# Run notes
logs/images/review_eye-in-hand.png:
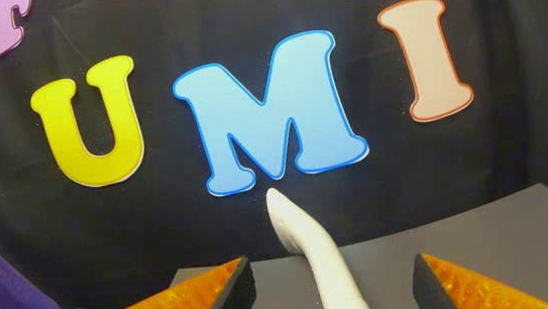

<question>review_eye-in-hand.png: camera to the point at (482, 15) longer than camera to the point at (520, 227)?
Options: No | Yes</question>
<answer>Yes</answer>
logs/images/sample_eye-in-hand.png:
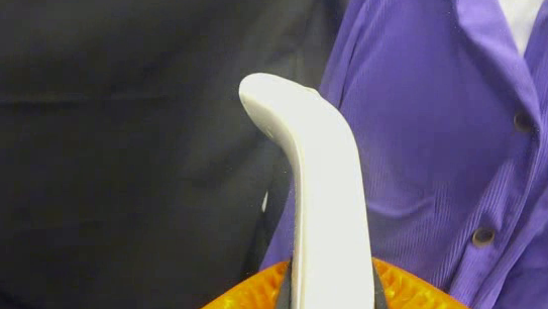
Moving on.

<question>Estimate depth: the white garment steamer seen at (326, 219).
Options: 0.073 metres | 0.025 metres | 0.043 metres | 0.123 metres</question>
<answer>0.123 metres</answer>
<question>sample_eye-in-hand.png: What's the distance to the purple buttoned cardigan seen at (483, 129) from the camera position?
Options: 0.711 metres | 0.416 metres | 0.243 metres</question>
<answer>0.243 metres</answer>
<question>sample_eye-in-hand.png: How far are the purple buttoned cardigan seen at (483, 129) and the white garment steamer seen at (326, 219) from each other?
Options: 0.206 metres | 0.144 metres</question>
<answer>0.206 metres</answer>
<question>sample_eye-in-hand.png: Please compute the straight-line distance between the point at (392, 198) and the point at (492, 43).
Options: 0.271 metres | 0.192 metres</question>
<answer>0.192 metres</answer>
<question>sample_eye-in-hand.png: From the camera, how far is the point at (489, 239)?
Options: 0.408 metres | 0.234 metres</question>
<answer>0.234 metres</answer>
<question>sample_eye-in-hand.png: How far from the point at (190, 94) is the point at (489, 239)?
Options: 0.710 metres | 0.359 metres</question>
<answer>0.710 metres</answer>
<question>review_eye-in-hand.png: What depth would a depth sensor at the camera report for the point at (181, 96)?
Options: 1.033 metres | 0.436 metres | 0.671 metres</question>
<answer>0.671 metres</answer>
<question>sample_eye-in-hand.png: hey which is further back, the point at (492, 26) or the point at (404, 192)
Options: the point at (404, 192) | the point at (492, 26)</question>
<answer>the point at (404, 192)</answer>
